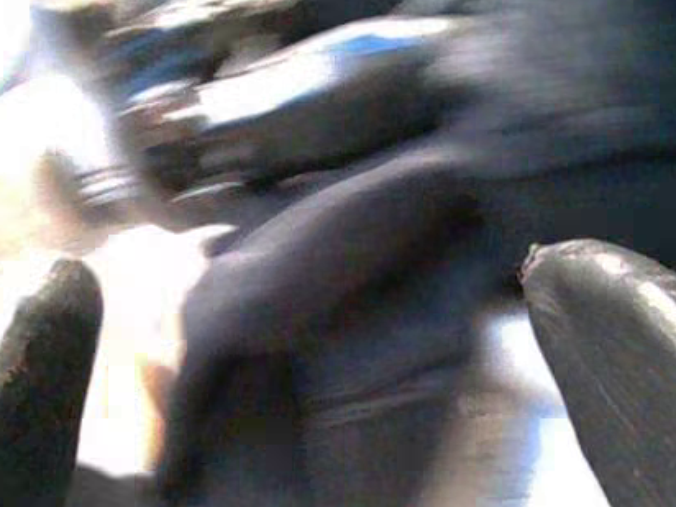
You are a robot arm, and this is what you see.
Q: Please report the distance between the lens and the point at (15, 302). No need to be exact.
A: 7 centimetres
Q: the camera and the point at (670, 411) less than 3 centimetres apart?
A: no
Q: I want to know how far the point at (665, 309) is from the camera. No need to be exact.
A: 7 centimetres
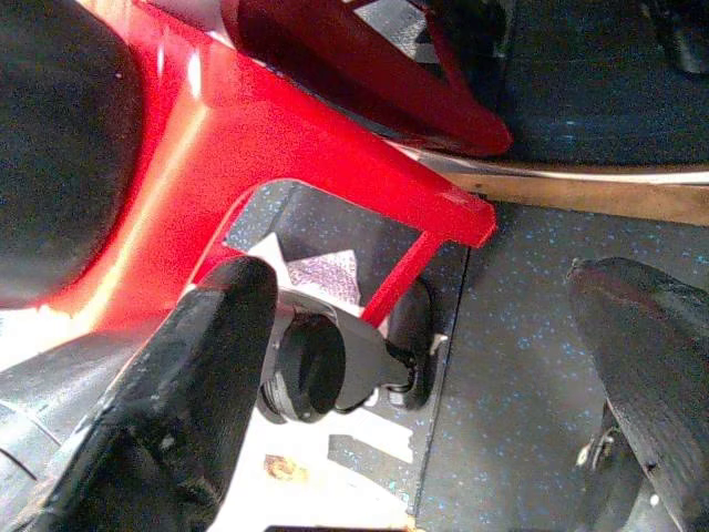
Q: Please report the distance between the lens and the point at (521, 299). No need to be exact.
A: 59 centimetres
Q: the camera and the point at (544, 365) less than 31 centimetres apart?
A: no
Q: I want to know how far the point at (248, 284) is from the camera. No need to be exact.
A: 8 centimetres
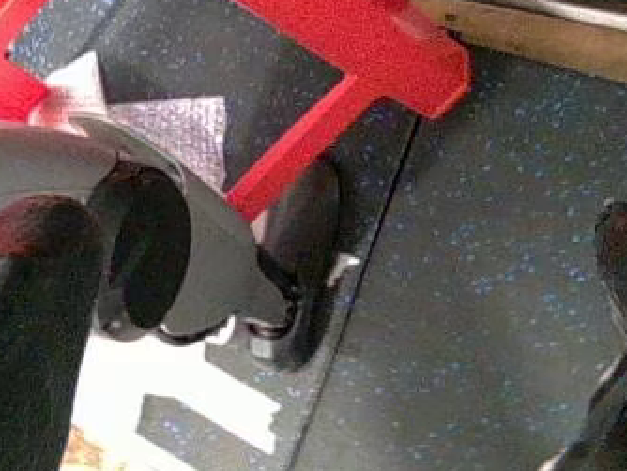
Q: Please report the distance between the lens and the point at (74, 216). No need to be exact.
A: 9 centimetres
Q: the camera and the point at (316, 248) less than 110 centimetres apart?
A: yes
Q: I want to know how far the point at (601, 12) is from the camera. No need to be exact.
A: 57 centimetres
